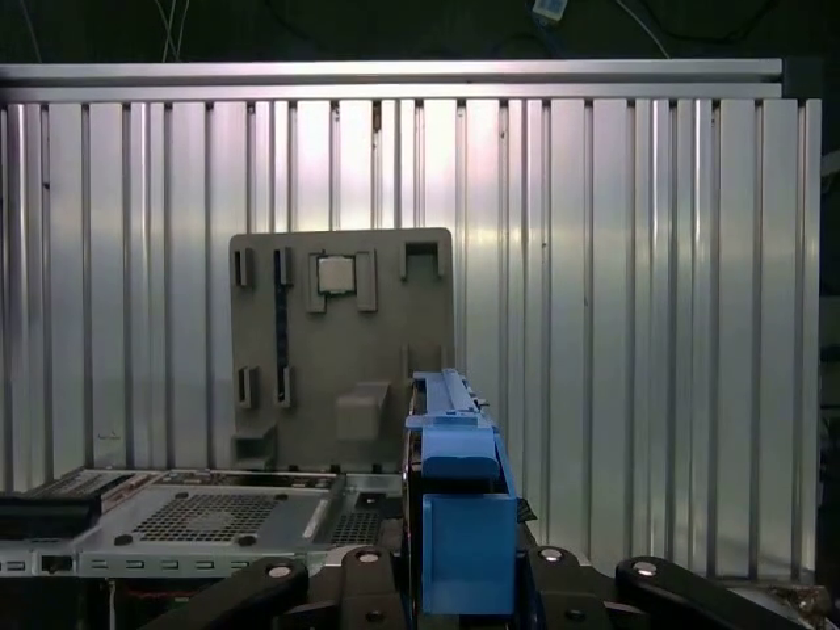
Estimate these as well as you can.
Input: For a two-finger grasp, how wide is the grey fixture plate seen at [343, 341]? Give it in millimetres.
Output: 207 mm
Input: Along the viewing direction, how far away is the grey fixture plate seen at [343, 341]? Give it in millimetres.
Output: 485 mm
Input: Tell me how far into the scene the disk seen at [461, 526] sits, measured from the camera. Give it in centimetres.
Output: 11 cm
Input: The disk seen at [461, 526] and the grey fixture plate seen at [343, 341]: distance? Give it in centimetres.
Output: 38 cm
